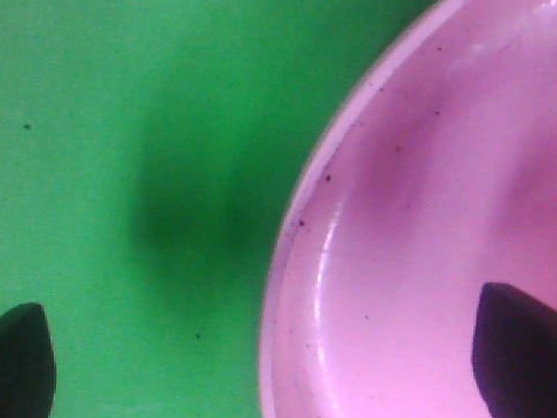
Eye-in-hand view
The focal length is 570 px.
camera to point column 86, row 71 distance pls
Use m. 0.135 metres
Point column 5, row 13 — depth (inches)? 5.1 inches
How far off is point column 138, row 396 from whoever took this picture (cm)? 16.2 centimetres
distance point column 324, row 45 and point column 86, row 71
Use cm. 5.8 centimetres
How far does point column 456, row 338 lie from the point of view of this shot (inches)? 6.4 inches
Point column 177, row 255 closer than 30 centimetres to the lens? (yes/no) yes
